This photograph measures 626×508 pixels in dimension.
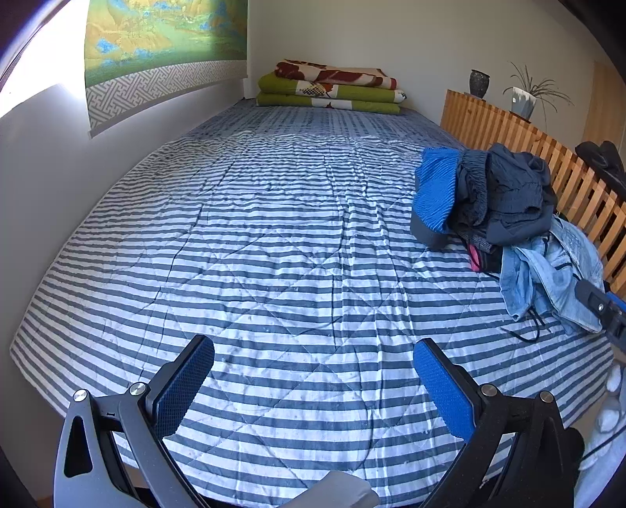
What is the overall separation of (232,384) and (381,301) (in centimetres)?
20.6

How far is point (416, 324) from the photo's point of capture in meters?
0.278

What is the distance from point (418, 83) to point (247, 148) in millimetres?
1584

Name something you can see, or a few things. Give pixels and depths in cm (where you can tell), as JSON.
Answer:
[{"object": "blue-and-white striped quilt", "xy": [254, 235], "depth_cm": 38.6}, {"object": "denim", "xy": [548, 278]}]

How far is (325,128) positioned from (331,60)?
1058 millimetres

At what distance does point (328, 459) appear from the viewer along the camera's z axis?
0.174 metres

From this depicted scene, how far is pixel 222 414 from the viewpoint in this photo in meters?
0.201

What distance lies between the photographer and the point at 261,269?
13.21 inches

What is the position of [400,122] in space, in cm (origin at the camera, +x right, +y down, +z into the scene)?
(46.3, -77.2, 107.4)

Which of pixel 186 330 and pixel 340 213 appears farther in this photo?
pixel 340 213

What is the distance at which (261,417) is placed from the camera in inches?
7.98

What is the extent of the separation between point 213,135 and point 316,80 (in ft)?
2.407

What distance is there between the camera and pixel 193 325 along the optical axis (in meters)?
0.268

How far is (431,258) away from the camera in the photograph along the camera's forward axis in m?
0.356

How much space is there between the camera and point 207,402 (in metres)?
0.207

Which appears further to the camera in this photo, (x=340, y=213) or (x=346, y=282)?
(x=340, y=213)

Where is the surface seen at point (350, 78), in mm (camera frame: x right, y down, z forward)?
(204, -1075, 1071)

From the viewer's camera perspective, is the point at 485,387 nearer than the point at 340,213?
Yes
